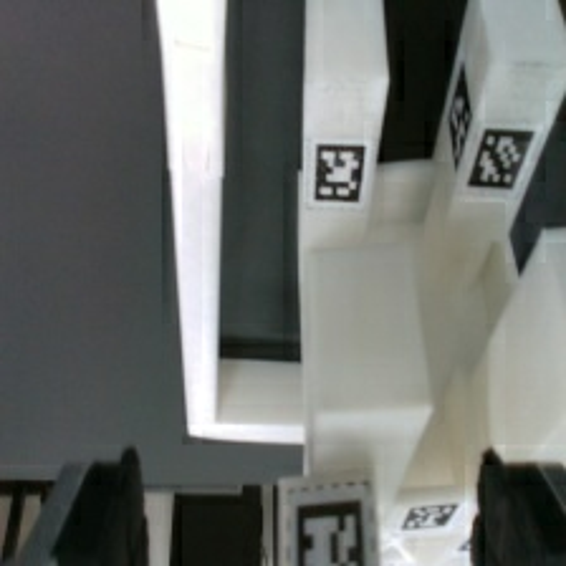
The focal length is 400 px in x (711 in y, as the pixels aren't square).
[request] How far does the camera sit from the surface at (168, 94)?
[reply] 14.7 centimetres
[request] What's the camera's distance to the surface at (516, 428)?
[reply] 13.9 centimetres
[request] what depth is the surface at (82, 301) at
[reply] 26.9 centimetres
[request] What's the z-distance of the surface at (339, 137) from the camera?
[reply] 16.0 centimetres
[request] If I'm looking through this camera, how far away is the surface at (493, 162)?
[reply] 17.2 centimetres
